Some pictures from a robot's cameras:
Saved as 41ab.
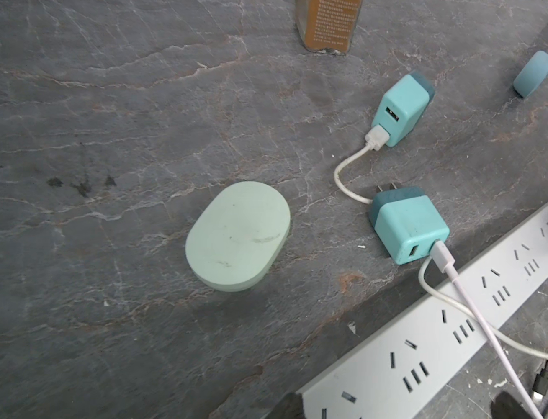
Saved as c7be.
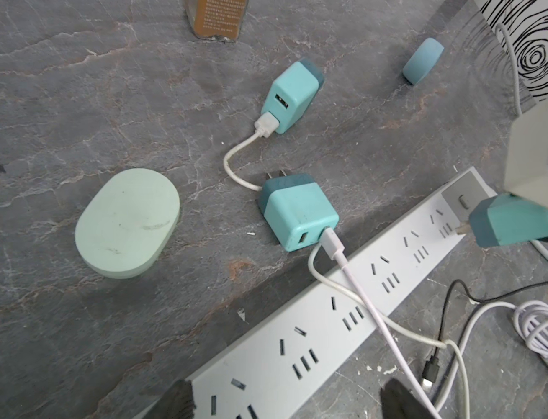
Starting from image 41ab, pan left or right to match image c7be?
right
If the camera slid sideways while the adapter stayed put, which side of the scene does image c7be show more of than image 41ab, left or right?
right
